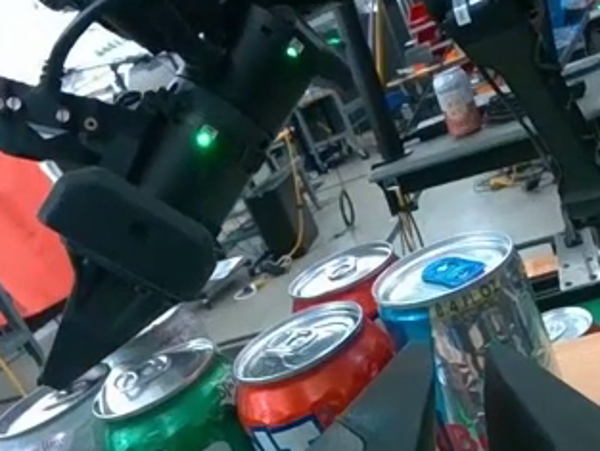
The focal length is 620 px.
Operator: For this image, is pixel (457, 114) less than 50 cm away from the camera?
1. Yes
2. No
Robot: 2.
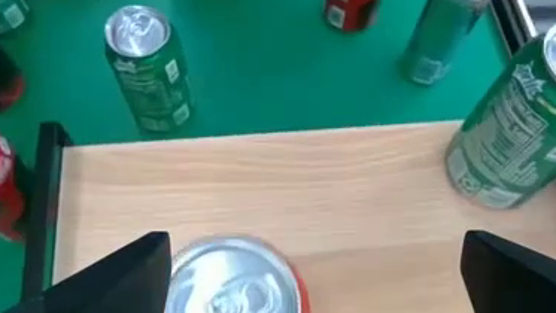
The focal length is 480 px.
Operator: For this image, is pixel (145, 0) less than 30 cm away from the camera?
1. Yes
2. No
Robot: 2.
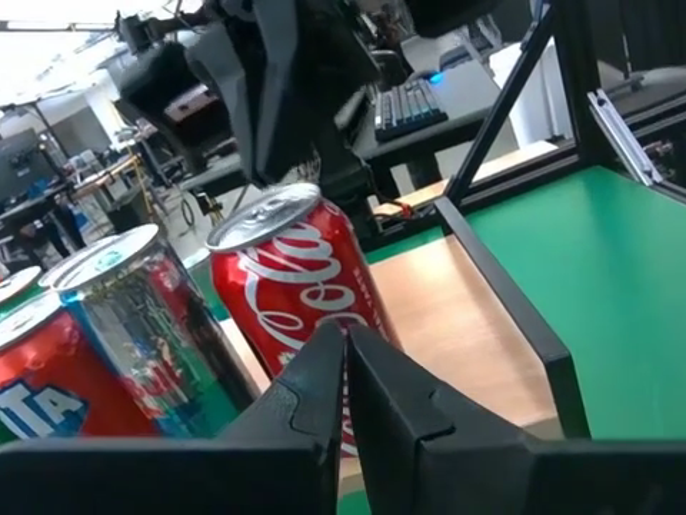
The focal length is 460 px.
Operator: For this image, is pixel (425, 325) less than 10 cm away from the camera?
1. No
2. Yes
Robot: 1.
